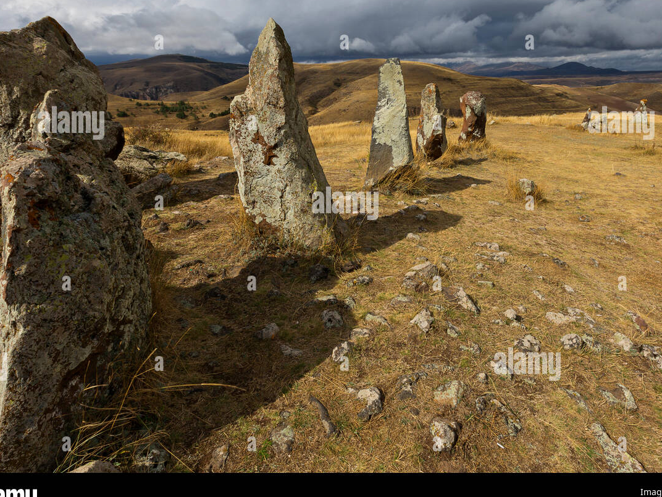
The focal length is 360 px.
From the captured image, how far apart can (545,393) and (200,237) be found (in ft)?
15.6

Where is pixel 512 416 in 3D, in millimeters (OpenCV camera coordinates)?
(1358, 1254, 2711)

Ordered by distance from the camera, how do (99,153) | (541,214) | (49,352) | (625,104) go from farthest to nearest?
(625,104) → (541,214) → (99,153) → (49,352)

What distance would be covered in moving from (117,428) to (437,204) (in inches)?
251

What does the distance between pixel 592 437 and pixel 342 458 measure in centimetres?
181

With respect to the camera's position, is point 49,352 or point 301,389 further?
point 301,389

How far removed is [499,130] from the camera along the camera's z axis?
61.7ft

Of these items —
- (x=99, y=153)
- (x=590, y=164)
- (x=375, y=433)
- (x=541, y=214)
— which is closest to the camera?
(x=375, y=433)

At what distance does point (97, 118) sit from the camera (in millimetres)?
4863

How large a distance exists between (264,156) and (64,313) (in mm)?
3234

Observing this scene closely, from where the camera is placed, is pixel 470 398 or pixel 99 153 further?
pixel 99 153

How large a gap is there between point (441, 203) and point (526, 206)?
1876 mm

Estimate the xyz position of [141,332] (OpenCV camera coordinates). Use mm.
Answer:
(-1520, 668, 3014)

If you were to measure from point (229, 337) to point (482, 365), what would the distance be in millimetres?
2359

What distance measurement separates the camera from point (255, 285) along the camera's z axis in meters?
4.48

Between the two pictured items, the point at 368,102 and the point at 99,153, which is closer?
the point at 99,153

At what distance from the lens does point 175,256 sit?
16.5ft

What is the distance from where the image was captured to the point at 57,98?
165 inches

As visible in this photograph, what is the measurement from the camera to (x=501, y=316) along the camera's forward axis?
12.6ft

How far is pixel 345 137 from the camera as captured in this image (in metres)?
16.4

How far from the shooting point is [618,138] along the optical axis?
54.9ft

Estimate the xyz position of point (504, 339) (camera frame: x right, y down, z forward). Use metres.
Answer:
(1.70, 0.88, 3.51)

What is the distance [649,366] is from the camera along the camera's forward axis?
3.30 m
